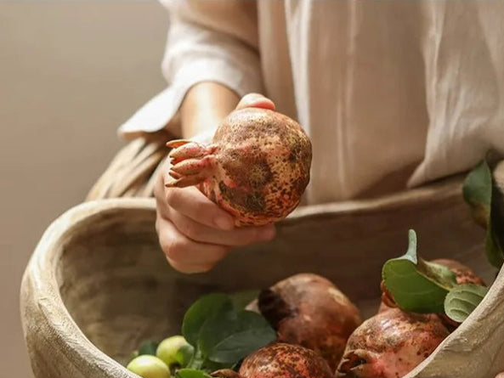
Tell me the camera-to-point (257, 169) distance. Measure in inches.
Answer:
Roughly 32.6 inches from the viewpoint.
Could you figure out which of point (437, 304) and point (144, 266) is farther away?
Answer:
The more distant is point (144, 266).
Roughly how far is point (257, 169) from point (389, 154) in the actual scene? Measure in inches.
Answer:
I'd say 8.8 inches.
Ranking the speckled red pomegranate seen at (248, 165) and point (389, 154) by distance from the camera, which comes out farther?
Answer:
Point (389, 154), I'd say.
